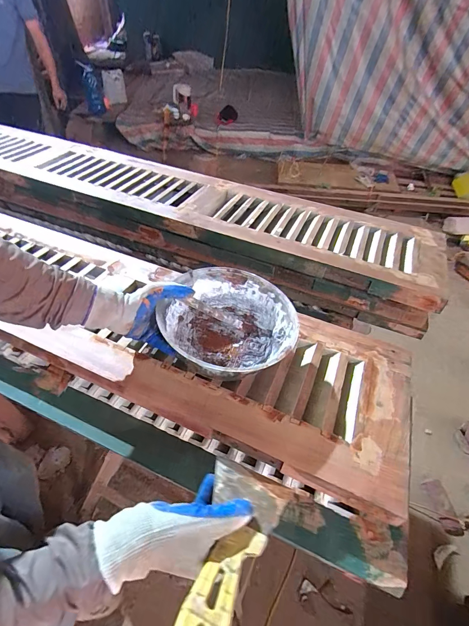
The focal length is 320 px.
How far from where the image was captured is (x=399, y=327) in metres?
0.759

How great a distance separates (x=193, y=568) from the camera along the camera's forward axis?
0.281m

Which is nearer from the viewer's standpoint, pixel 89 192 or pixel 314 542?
pixel 314 542

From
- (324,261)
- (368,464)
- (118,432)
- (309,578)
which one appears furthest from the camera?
(309,578)

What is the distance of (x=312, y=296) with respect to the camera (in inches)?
31.68

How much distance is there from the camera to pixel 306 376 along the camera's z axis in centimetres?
52.5

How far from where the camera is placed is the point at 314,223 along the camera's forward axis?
906mm

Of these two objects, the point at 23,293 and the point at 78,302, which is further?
the point at 78,302

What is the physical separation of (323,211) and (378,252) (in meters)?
0.183

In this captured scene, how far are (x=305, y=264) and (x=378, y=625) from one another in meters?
1.034

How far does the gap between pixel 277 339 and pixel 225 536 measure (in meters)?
0.293

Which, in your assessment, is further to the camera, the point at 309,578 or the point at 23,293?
the point at 309,578

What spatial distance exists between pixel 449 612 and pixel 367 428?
0.912 metres

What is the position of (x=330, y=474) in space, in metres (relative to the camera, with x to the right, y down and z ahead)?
(0.121, 0.204, 0.413)

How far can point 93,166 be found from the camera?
40.80 inches

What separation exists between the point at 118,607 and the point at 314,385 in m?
0.962

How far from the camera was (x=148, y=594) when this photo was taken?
95.0 cm

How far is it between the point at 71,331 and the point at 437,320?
2.084m

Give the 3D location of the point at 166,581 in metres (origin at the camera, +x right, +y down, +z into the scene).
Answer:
(-0.208, 0.821, 0.974)

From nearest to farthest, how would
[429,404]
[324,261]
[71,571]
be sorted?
[71,571], [324,261], [429,404]

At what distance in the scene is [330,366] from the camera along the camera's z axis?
54.7 cm

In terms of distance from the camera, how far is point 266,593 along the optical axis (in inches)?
38.08

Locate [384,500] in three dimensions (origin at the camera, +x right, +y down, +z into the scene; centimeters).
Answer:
(18.1, 22.6, 39.7)
